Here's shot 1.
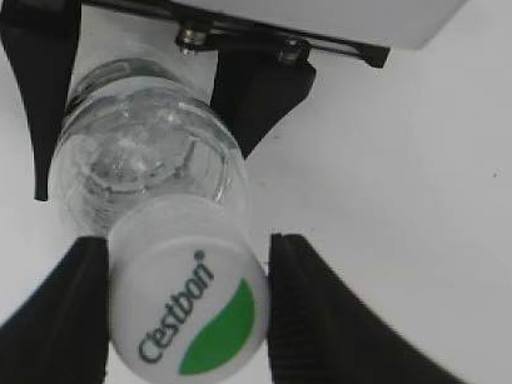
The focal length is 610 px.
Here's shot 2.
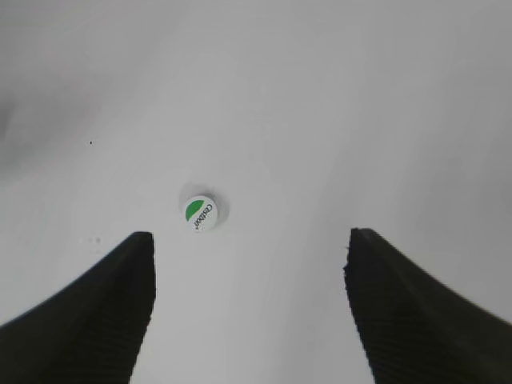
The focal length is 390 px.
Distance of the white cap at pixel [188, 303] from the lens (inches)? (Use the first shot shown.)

4.4 inches

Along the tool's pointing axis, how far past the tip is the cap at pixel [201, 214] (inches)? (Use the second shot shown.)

7.4 inches

